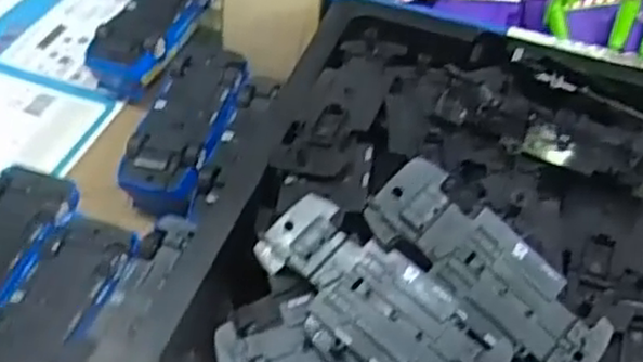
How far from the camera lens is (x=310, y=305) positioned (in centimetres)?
35.1

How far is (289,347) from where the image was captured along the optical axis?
0.344m

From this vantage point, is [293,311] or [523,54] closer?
[293,311]

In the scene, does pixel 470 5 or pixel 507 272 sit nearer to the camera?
pixel 507 272

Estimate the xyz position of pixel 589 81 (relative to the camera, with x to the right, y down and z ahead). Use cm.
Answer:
(16.7, -6.2, 46.1)

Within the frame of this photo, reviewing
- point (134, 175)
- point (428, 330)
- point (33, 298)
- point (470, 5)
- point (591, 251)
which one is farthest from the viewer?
point (470, 5)

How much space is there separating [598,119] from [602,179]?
0.226ft

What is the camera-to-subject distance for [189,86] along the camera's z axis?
1.771 feet

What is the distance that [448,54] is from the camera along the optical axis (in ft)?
1.551

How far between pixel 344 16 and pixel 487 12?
11.5cm

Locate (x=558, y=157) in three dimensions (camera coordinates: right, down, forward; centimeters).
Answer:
(13.2, -1.3, 41.3)

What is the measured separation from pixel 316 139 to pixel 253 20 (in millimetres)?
175

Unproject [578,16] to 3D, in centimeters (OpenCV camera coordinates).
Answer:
(19.0, -12.1, 54.7)

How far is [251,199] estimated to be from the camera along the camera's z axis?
411 millimetres

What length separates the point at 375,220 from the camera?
0.352 m

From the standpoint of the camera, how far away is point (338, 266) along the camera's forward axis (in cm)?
35.4

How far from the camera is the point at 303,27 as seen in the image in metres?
0.554

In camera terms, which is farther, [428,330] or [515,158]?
[515,158]

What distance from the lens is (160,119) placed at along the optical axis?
1.717 ft

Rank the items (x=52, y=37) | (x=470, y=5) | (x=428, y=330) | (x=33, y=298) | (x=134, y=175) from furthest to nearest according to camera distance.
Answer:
(x=52, y=37) → (x=470, y=5) → (x=134, y=175) → (x=33, y=298) → (x=428, y=330)

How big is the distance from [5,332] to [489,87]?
1.022 ft

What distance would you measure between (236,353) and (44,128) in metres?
0.309

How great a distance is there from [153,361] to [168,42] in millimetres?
301
